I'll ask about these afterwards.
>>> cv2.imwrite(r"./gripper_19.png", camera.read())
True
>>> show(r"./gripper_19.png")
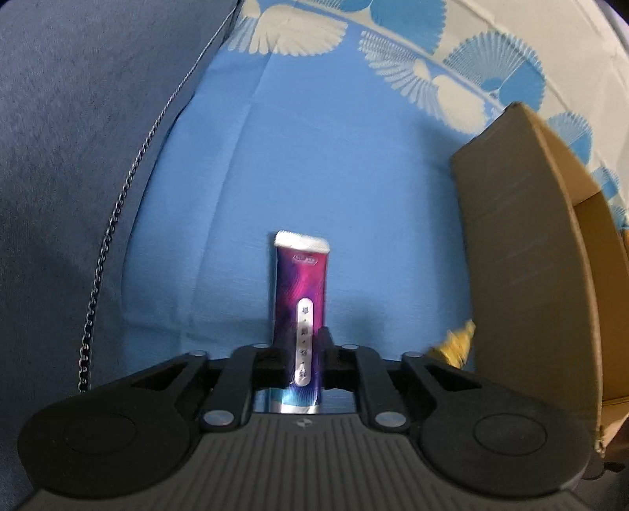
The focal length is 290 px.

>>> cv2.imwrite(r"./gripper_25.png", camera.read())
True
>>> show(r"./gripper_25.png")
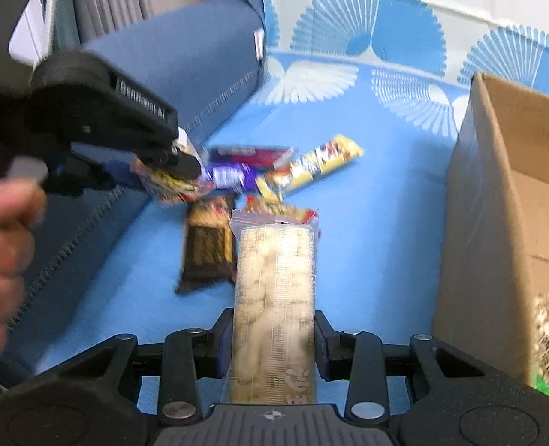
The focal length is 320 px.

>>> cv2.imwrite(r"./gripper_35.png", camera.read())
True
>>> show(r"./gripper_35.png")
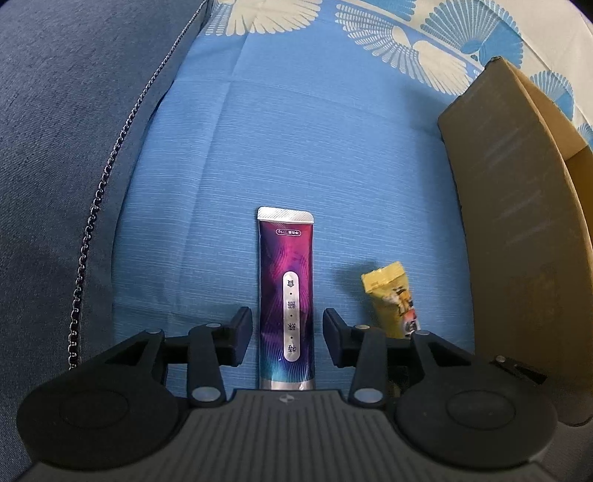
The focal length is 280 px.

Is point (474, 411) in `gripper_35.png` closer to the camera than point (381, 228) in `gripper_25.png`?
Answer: yes
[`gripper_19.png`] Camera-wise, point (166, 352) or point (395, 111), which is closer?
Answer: point (166, 352)
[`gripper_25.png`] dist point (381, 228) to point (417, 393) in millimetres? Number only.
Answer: 235
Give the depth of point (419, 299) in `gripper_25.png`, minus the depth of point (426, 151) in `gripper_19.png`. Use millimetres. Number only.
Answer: -89
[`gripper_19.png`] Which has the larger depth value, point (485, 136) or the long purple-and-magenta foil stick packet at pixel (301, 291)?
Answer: point (485, 136)
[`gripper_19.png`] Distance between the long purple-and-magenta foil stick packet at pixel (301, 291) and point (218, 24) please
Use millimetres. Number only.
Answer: 313
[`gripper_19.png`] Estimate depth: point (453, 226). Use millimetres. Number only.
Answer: 294
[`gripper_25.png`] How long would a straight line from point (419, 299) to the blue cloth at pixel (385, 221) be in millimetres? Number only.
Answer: 89
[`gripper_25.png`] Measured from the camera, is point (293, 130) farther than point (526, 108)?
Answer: yes
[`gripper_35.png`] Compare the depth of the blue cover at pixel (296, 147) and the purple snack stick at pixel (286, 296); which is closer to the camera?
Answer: purple snack stick
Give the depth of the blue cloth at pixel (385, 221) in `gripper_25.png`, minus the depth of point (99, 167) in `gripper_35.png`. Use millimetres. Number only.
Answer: 159
